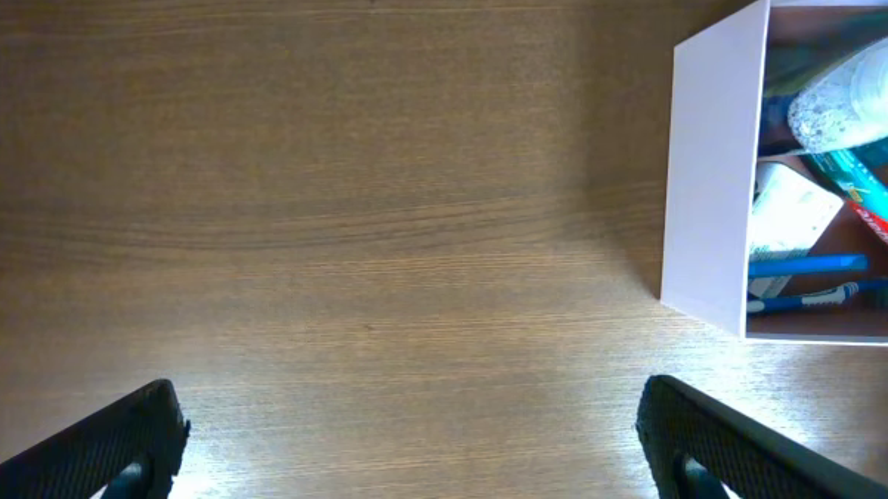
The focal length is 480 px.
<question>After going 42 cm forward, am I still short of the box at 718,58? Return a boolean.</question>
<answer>False</answer>
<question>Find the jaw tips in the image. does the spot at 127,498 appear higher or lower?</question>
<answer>In the image, the spot at 127,498 appears lower than the jaw tips.</answer>
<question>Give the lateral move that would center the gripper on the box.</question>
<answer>Approximately 18.5 cm to the right.</answer>
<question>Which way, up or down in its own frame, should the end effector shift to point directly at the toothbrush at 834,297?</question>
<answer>Move down.</answer>
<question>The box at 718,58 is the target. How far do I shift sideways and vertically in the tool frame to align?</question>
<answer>Move 18.5 cm to the right and 4.1 cm up.</answer>
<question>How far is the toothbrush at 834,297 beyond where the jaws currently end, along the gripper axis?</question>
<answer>21.3 cm along the approach axis.</answer>
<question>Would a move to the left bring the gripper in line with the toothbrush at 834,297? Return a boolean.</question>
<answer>False</answer>
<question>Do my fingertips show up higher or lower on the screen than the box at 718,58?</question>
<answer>In the photo, the fingertips appear lower than the box at 718,58.</answer>
